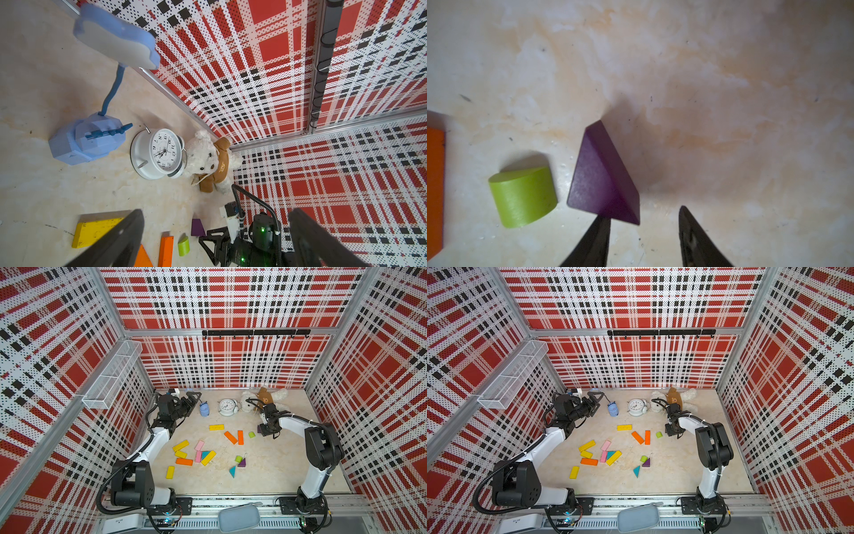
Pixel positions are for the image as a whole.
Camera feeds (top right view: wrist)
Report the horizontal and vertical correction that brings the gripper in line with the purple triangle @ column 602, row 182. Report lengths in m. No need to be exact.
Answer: 0.02 m to the left, 0.03 m up.
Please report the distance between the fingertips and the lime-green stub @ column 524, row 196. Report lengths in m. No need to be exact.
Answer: 0.07 m.
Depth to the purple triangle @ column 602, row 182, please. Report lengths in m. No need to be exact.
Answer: 0.08 m.
